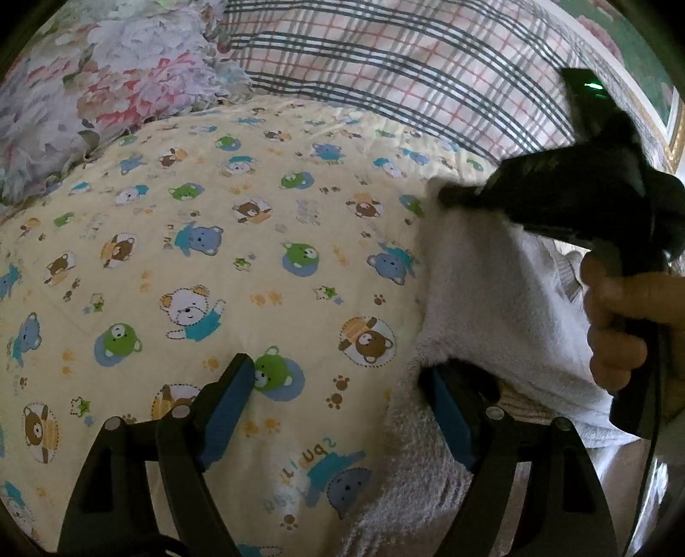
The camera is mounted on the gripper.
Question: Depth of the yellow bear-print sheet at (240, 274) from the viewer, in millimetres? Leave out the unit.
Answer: 142

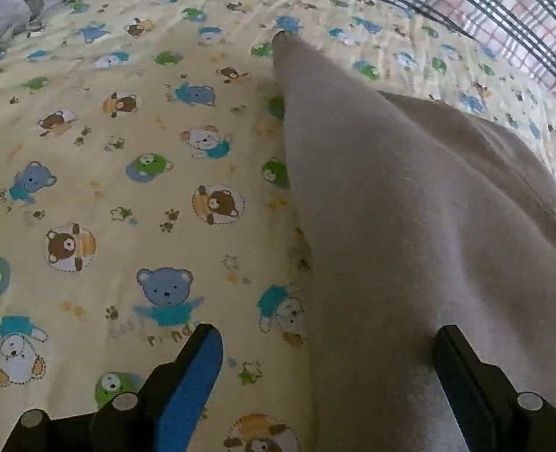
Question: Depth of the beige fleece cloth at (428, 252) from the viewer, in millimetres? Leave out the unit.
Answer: 138

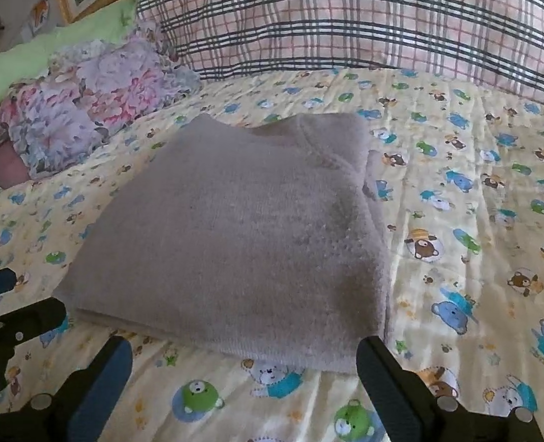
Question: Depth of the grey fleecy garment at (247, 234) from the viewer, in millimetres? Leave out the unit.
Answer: 179

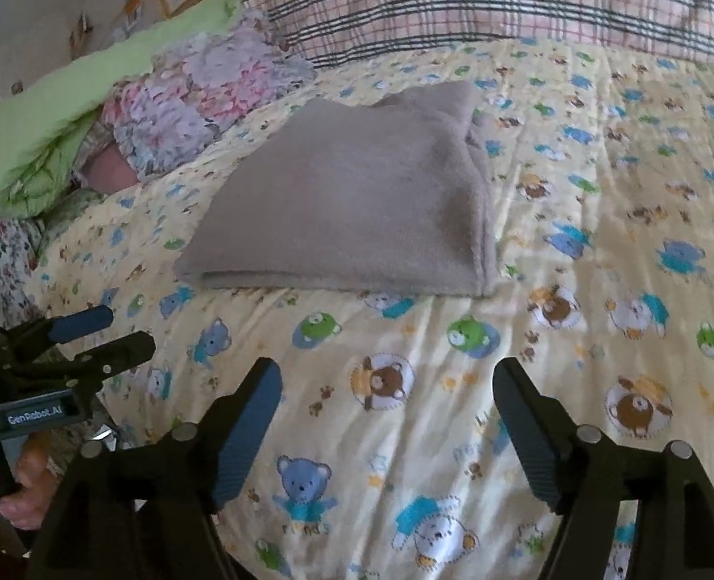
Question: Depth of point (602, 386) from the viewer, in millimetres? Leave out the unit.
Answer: 120

